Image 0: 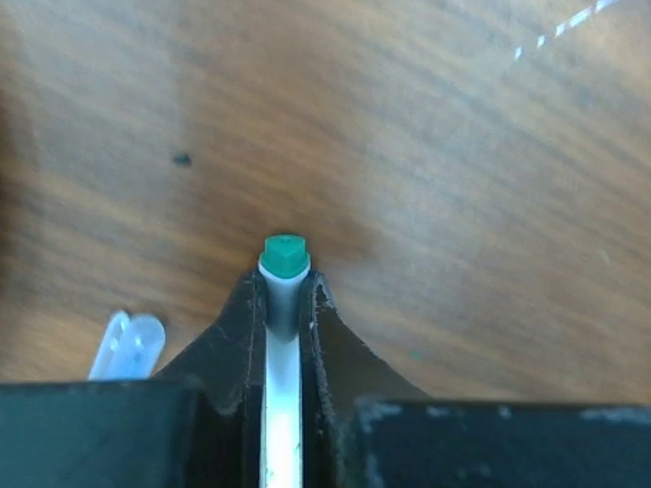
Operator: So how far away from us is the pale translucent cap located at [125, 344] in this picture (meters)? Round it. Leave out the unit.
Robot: 0.15
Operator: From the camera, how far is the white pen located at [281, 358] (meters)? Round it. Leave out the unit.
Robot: 0.15
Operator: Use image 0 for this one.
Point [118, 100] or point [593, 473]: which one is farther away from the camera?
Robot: point [118, 100]
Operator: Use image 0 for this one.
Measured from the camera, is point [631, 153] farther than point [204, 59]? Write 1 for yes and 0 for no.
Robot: 1
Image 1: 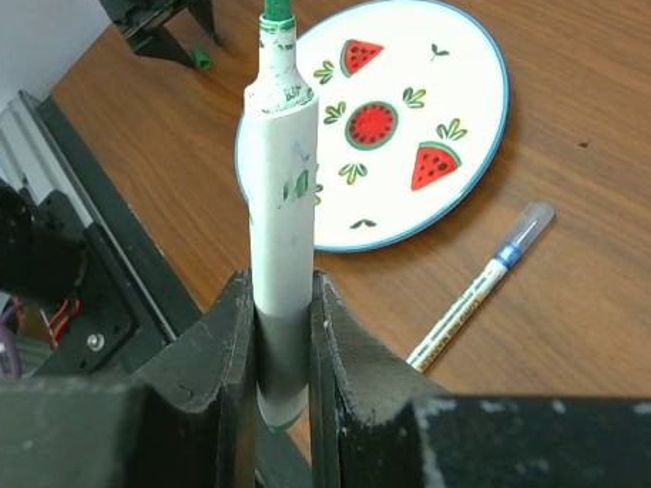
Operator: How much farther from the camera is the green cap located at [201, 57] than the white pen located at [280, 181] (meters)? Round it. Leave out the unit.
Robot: 0.42
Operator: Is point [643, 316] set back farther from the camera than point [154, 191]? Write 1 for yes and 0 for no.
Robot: 0
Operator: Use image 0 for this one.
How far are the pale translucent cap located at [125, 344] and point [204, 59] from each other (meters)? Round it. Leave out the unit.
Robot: 0.08
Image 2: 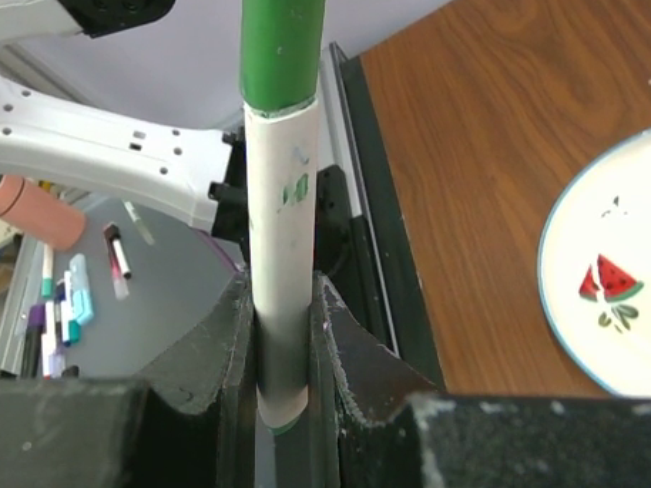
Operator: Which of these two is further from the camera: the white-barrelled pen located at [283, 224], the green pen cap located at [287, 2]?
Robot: white-barrelled pen
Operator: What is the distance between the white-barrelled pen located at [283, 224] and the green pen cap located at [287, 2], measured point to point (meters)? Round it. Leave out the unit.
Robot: 0.04
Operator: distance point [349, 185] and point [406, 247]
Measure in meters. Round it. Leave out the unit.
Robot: 0.10
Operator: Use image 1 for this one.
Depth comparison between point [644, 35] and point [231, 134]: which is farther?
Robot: point [231, 134]
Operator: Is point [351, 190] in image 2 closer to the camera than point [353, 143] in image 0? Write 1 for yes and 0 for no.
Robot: 0
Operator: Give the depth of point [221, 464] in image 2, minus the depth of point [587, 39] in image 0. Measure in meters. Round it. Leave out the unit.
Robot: -0.07
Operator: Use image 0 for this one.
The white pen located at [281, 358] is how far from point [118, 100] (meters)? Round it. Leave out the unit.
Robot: 0.08
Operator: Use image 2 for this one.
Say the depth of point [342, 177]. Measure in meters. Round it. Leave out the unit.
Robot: 0.55
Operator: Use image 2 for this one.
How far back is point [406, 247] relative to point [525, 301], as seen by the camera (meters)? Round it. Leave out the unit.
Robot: 0.08
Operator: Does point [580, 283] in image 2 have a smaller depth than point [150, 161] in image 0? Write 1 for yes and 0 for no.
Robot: 0
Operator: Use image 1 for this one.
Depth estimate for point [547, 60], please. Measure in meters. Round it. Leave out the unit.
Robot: 0.38
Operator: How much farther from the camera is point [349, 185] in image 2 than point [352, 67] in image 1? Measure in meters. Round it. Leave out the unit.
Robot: 0.12
